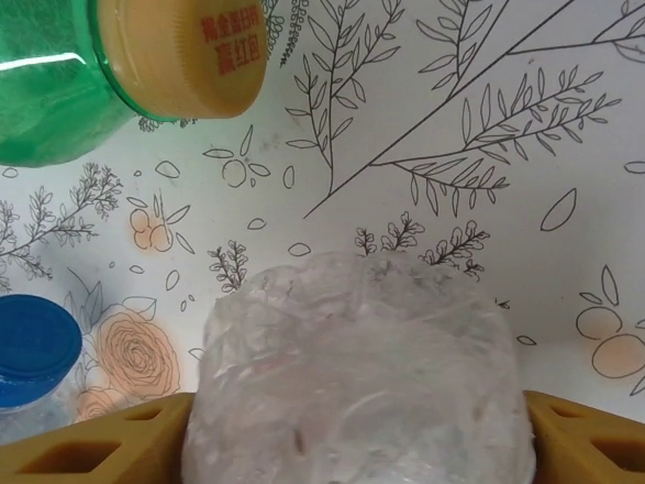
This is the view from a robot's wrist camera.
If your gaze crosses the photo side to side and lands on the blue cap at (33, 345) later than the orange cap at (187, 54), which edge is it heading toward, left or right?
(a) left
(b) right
a
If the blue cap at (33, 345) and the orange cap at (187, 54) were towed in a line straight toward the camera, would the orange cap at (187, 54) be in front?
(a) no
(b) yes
b
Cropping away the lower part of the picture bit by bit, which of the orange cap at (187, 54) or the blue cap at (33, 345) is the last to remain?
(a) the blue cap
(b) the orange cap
b
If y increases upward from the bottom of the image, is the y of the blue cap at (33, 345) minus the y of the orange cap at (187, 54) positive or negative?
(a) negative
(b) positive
a
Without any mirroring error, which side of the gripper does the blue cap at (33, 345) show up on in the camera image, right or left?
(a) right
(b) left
b
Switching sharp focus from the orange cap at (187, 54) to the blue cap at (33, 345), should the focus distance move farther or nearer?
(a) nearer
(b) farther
b
